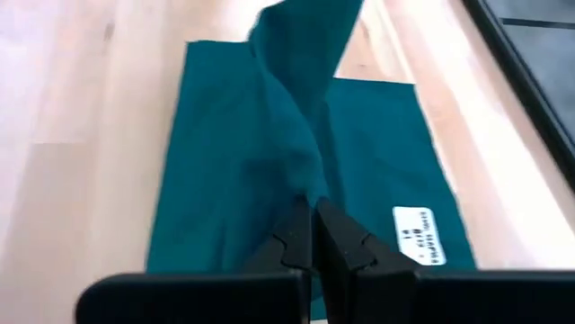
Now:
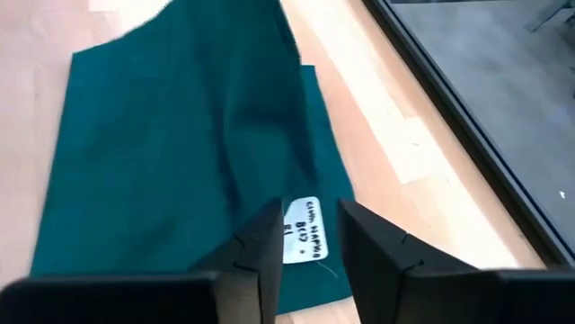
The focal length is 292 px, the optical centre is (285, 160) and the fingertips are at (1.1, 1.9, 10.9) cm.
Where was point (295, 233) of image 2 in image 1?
[412, 238]
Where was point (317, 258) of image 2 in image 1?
[436, 264]
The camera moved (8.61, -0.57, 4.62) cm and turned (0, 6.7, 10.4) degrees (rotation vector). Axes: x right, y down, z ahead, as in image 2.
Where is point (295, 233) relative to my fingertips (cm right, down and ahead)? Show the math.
Match in image 1: (412, 238)
Lens distortion: small
With the camera's turn undone = (412, 238) rotated by (0, -6.7, -10.4) degrees = (385, 214)
Shift in x = 385 - 295 = 90 px
Pixels from centre = 385 - 285 = 100 px
Depth = (focal length * move right - pixels from centre * move ahead) / shift = (292 * 8.61 - 100 * 4.62) / 90 = (2514.12 - 462) / 90 = 2052.12 / 90 = 22.8 cm
Right of the camera = (x - centre x) * depth / focal length = (295 - 285) * 22.8 / 292 = 0.8 cm
Down from the camera = (y - centre y) * depth / focal length = (233 - 160) * 22.8 / 292 = 5.7 cm
Offset = (right, down, depth) - fingertips = (0.8, 5.7, 22.8) - (1.1, 1.9, 10.9) = (-0.3, 3.8, 11.9) cm
Would closing now pinch that exact spot? no
